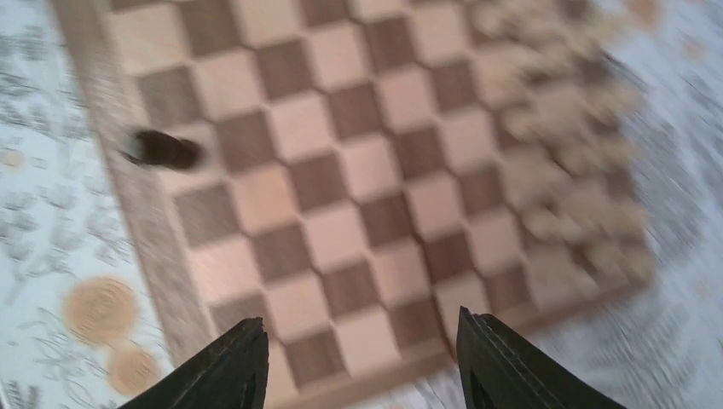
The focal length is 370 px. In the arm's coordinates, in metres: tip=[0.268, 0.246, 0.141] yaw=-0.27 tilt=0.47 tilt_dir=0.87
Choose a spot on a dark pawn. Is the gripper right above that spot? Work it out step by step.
Dark pawn: at (154, 149)
Spot straight below the gripper: (332, 267)
Gap right in the image ~ -0.072 m
Gap up in the image ~ 0.057 m
Image right, in the arm's axes = (cos(yaw), sin(yaw)) = (cos(-0.27), sin(-0.27)) = (0.964, -0.267)
Image up, in the arm's axes = (-sin(yaw), cos(yaw)) = (0.267, 0.964)
Move = gap right * image right + gap up * image up = -0.072 * (0.964, -0.267) + 0.057 * (0.267, 0.964) = (-0.054, 0.074) m
New position = tip + move = (0.268, 0.246) + (-0.054, 0.074) = (0.214, 0.320) m
Distance to move = sqrt((-0.054)**2 + 0.074**2) = 0.092 m
Lined up (within 0.02 m)? 0.092 >= 0.02, so no
